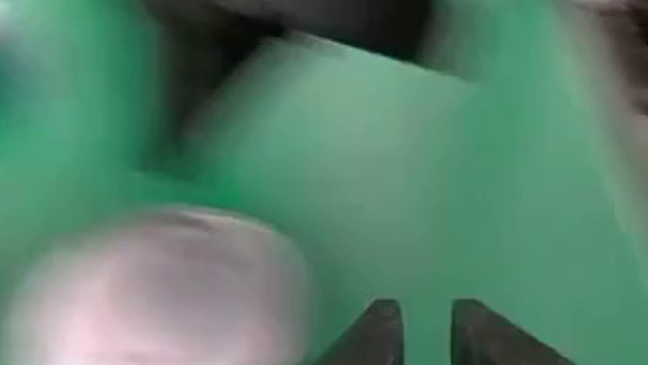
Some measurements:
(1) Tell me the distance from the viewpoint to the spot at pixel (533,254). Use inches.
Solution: 10.3 inches
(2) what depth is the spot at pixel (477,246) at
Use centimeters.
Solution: 26.4 centimeters
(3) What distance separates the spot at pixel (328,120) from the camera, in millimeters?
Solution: 323 millimeters
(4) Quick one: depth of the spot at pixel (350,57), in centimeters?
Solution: 36.2 centimeters
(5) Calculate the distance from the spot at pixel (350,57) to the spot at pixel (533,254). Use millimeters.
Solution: 161 millimeters
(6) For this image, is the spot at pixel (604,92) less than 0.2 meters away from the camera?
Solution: No
